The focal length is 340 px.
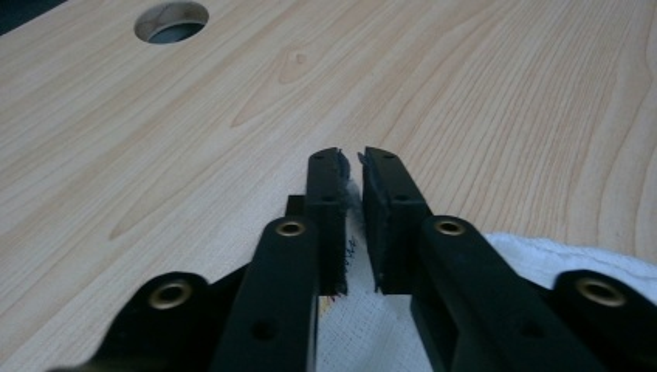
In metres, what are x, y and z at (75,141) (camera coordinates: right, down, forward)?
(-0.132, -0.023, 0.173)

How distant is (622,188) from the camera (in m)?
0.152

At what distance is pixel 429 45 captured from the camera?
208 millimetres

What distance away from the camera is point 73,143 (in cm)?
17.2

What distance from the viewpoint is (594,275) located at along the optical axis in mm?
64

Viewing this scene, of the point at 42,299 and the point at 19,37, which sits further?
the point at 19,37

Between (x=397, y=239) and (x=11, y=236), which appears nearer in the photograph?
(x=397, y=239)

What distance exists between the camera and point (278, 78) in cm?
19.5

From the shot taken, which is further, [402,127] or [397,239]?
[402,127]

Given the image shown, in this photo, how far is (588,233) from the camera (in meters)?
0.141

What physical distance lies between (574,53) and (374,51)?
121 millimetres

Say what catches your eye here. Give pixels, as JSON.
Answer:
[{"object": "white cloth", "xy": [352, 233]}]

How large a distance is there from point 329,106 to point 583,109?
0.447 ft

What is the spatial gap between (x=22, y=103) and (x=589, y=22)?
35.1 cm

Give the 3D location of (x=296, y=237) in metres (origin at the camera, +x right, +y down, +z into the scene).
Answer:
(-0.007, 0.011, 0.074)

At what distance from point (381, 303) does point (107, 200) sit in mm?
131

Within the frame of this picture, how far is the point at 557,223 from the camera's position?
14.4cm

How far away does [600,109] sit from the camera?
0.178m
